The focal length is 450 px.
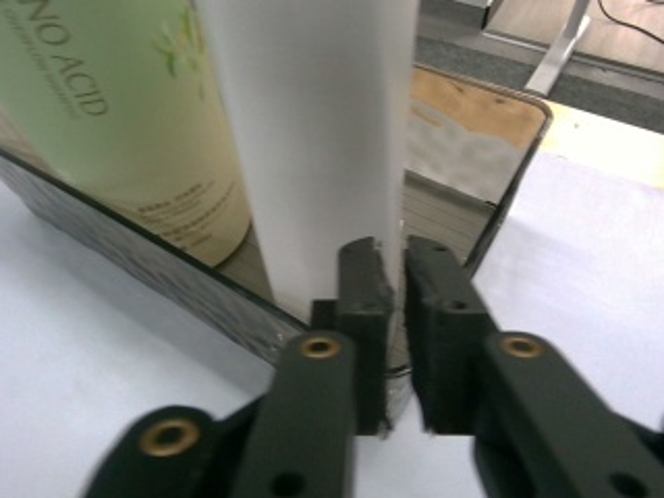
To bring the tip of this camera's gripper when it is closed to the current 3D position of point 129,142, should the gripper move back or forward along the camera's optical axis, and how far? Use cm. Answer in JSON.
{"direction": "forward", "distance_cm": 5.8}

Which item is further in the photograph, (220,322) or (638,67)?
(638,67)

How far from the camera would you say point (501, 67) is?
4.633 ft

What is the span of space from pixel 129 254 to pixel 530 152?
187 mm

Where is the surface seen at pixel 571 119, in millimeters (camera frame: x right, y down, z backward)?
(186, -100, -339)

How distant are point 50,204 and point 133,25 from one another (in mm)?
124

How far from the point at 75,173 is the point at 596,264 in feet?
0.848

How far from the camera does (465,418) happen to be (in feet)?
0.256

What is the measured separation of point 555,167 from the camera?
0.936 feet

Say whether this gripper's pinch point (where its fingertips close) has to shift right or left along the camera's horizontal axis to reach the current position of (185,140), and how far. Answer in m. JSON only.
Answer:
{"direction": "left", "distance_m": 0.073}

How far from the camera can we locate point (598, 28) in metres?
1.491

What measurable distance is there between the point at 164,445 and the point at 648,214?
296 mm

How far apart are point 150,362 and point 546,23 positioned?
1772 millimetres

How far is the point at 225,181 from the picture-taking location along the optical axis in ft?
0.716

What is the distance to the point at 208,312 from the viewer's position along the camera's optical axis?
0.694 ft

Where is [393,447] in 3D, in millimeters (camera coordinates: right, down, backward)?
(27, 87, -196)

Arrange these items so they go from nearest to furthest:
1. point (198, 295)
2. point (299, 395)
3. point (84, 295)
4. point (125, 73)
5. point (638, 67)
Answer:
point (299, 395) → point (125, 73) → point (198, 295) → point (84, 295) → point (638, 67)

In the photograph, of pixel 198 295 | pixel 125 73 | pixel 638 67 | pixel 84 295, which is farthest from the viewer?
pixel 638 67

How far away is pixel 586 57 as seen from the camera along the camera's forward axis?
55.22 inches

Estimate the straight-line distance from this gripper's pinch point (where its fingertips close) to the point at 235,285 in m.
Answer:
0.067

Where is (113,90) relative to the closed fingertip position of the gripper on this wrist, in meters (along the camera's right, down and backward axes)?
(-0.087, -0.062, -0.042)

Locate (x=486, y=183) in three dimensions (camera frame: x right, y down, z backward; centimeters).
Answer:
(9.1, -3.8, -26.0)

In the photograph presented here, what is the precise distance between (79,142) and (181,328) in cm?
10.7

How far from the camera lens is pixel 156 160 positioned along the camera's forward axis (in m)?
0.182

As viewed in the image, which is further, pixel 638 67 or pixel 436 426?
pixel 638 67

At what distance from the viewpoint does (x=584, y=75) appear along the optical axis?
1351 mm

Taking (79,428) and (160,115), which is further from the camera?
(79,428)
